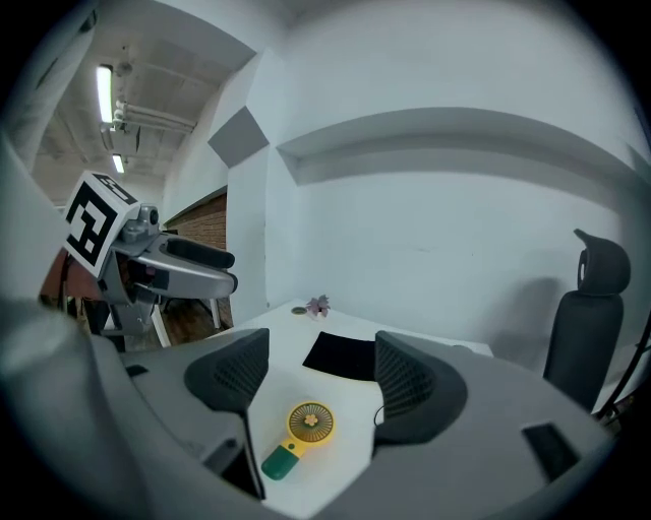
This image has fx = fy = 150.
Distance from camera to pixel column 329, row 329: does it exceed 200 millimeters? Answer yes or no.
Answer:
yes
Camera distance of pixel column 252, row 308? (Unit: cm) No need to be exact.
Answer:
76 centimeters
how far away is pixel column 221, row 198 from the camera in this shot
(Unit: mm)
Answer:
1259 millimeters
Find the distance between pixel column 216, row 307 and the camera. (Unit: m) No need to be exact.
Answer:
1.51 meters
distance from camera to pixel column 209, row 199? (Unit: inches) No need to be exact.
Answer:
51 inches
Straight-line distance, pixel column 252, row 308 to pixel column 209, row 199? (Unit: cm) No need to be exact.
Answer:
131 centimeters
